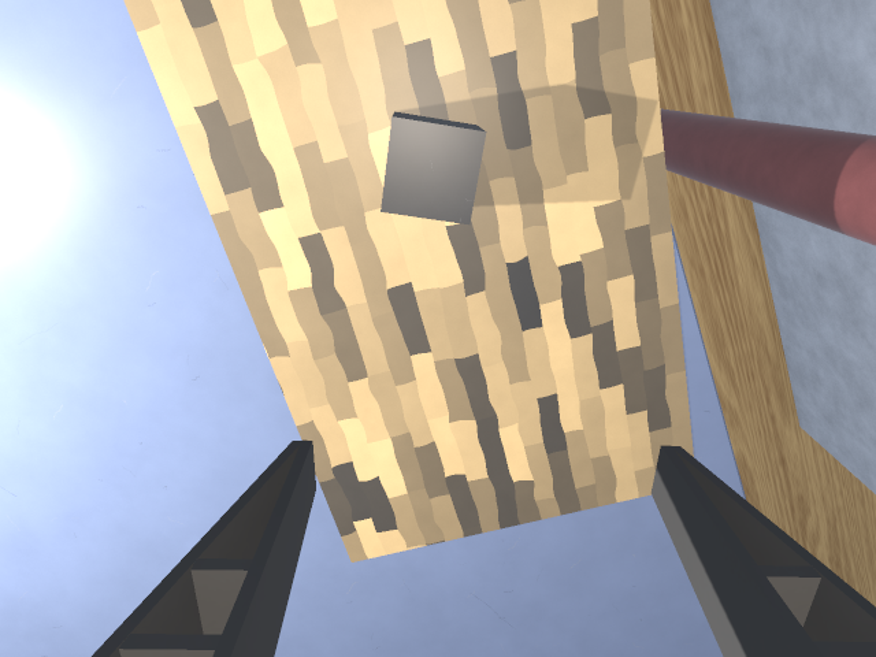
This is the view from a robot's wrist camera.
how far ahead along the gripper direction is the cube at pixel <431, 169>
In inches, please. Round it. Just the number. 12
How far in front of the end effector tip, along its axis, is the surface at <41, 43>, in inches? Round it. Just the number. 14
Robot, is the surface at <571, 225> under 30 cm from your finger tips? No.
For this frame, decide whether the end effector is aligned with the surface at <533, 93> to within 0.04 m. No.
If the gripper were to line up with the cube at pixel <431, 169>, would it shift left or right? left
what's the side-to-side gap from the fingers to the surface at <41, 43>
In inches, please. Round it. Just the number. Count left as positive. 10
